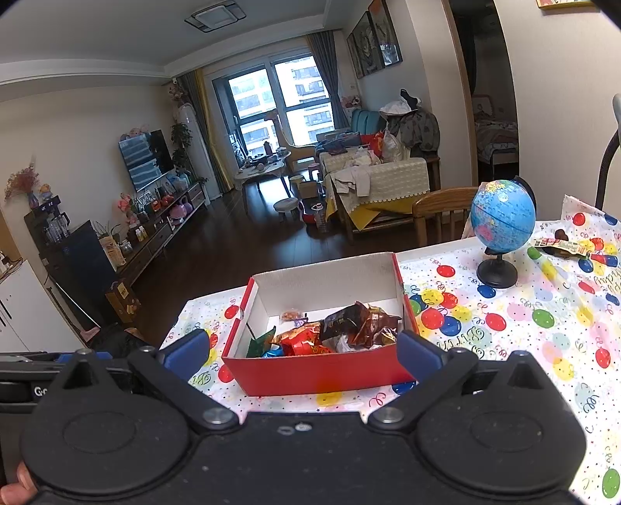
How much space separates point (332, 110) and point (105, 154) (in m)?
3.562

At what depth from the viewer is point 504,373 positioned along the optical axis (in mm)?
67

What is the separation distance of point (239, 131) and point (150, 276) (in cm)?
318.3

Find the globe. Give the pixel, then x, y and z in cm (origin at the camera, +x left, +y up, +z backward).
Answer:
(503, 222), at (-34.1, 7.3, -40.9)

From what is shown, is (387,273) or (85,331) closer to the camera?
(387,273)

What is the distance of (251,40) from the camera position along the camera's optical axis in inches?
133.06

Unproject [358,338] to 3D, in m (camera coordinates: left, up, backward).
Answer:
(-0.083, -0.115, -0.438)

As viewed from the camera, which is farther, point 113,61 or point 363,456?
point 113,61

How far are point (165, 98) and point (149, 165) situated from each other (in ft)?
5.087

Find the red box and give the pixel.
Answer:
(322, 375)

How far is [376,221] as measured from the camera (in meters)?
2.177

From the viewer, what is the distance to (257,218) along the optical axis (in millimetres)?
3381

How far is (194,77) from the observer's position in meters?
3.831

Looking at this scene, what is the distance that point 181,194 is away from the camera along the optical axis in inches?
144.19

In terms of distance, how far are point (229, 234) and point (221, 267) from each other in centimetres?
74.4

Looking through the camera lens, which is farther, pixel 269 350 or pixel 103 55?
pixel 103 55

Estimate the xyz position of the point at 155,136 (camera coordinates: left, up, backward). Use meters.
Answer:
(2.169, 1.863, -3.510)

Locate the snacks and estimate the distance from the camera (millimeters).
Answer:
[334,330], 451 millimeters

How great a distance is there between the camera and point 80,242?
1.782m

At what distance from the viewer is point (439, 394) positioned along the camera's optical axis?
6.3 centimetres
